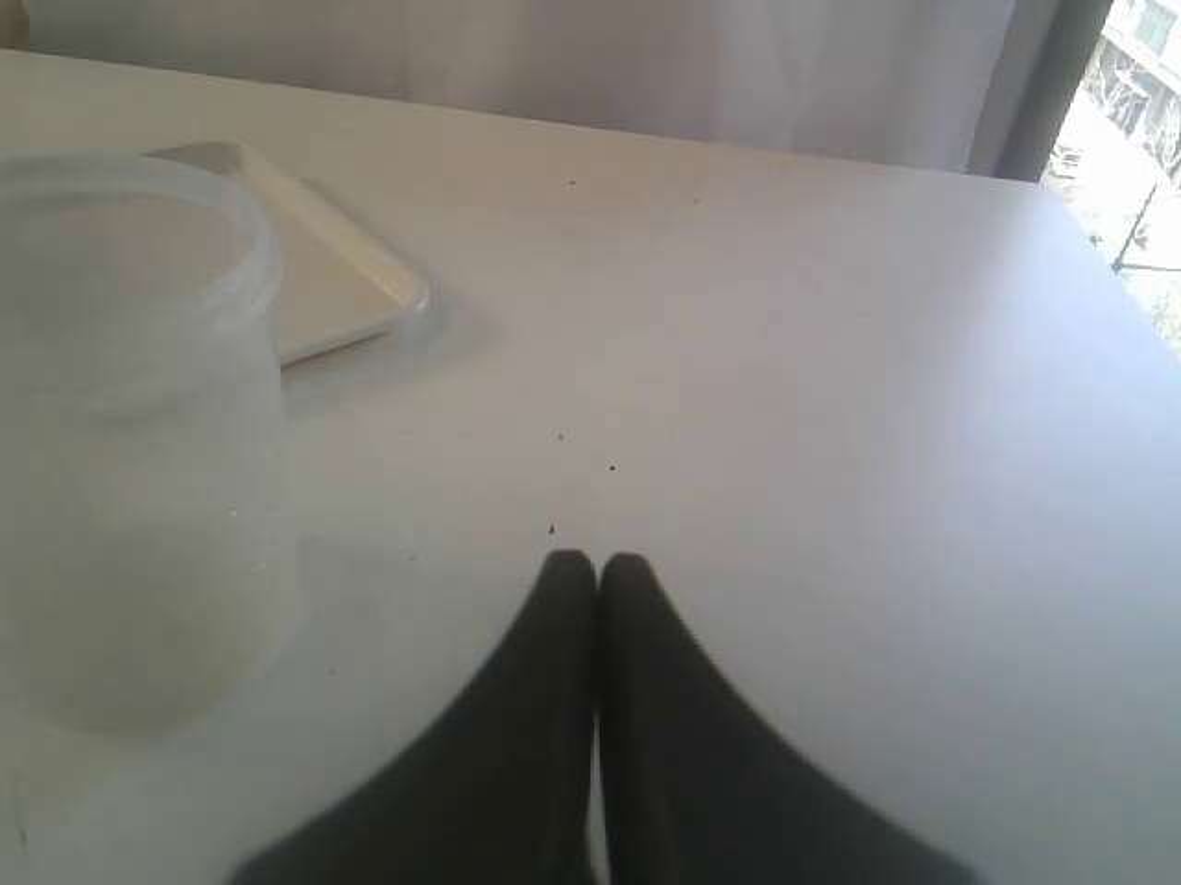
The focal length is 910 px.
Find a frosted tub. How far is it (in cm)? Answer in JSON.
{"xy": [131, 424], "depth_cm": 17.7}
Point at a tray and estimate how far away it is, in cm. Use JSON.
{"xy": [342, 279], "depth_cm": 41.9}
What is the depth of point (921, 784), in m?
0.244
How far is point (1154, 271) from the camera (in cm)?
157.3
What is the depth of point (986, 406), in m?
0.390
